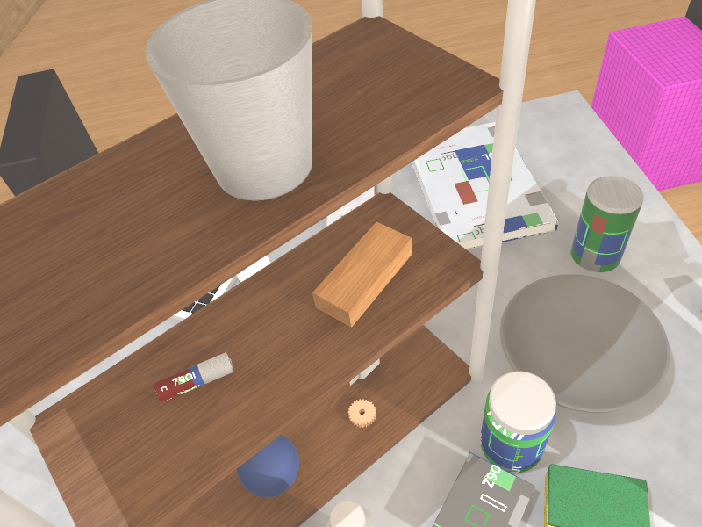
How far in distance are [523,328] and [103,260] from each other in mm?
550

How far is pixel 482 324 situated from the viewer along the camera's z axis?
0.645 meters

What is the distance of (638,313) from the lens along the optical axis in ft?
2.431

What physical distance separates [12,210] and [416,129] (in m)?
0.268

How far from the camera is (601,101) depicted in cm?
211.2

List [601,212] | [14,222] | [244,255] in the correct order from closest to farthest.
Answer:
[244,255], [14,222], [601,212]

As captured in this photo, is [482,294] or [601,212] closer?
[482,294]

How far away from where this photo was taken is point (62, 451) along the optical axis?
50.5 centimetres

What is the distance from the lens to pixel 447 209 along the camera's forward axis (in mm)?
902

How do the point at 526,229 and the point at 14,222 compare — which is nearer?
the point at 14,222

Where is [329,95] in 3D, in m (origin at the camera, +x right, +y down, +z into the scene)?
(-0.016, -0.121, 0.443)

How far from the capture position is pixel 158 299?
337mm

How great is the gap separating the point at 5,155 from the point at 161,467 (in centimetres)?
142.9

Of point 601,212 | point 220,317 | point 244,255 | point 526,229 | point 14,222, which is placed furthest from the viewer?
point 526,229

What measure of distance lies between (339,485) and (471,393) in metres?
0.191

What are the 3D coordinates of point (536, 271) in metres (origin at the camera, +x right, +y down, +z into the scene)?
(0.254, 0.011, 0.840)

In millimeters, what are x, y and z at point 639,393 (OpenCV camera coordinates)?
(322, 144, 684)

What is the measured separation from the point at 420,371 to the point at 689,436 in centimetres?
30.3

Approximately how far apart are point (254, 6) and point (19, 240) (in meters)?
0.202

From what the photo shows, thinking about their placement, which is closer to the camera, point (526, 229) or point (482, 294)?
point (482, 294)

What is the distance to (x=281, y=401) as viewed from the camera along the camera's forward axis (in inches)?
20.25

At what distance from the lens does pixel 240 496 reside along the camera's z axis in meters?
0.670

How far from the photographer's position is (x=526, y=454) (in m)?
0.626
